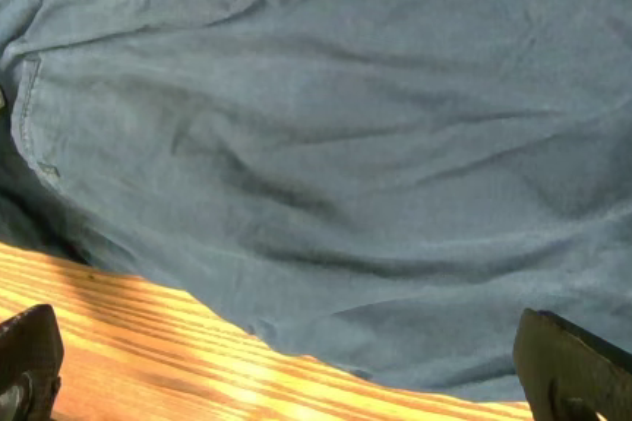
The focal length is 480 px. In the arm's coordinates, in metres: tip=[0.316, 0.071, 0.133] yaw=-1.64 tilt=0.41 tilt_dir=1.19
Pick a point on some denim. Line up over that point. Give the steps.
Denim: at (388, 116)
Spot straight below the gripper: (416, 150)
Offset right in the picture ≈ -0.014 m
Offset up in the picture ≈ 0.014 m
Picture right, in the arm's axes = (cos(yaw), sin(yaw)) = (cos(-1.64), sin(-1.64)) = (-0.069, -0.998)
Picture up, in the arm's axes = (-sin(yaw), cos(yaw)) = (0.998, -0.069)
Move = offset right * picture right + offset up * picture up = -0.014 * (-0.069, -0.998) + 0.014 * (0.998, -0.069) = (0.015, 0.013) m
Goal = tip + move = (0.316, 0.071) + (0.015, 0.013) = (0.331, 0.084) m
Length of the move = sqrt(0.015^2 + 0.013^2) = 0.01985 m
Already lined up (within 0.02 m)? 0.01985 < 0.02, so yes
